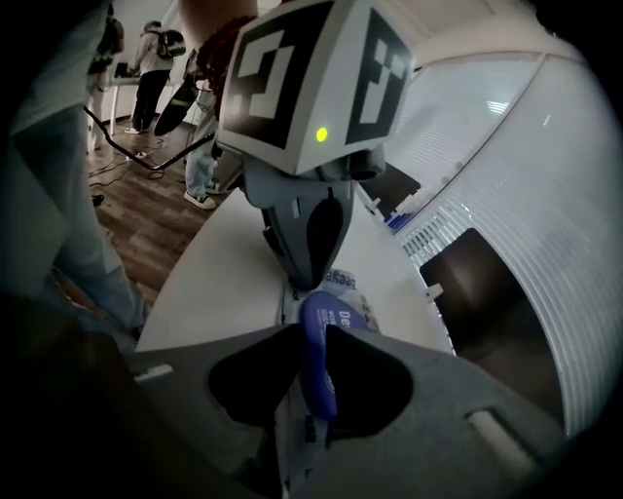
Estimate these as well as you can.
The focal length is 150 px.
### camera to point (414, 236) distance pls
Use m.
0.546 meters

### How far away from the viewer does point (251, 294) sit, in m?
0.125 meters

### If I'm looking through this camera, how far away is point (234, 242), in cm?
15.0 centimeters

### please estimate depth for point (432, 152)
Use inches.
21.1 inches

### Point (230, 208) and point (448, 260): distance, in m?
0.579 meters

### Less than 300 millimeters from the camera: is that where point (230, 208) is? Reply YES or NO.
YES

